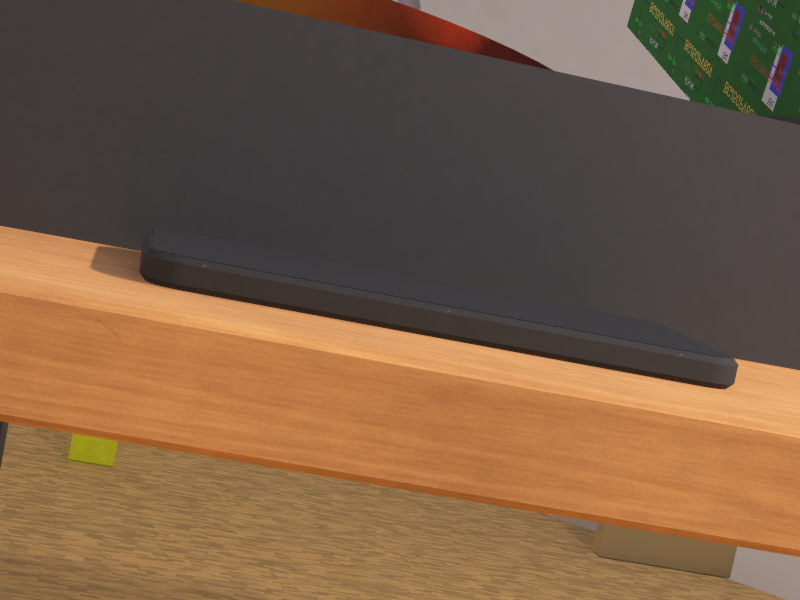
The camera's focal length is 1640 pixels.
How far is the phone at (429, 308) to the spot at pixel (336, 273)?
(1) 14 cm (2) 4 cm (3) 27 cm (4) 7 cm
(2)
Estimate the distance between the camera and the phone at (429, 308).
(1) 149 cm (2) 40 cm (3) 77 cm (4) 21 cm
(2)
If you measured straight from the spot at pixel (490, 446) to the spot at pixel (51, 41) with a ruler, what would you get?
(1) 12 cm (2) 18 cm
(2)
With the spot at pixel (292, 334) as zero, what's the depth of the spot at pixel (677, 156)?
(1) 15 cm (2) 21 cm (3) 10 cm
(1)
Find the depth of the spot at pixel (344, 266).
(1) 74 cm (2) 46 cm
(2)
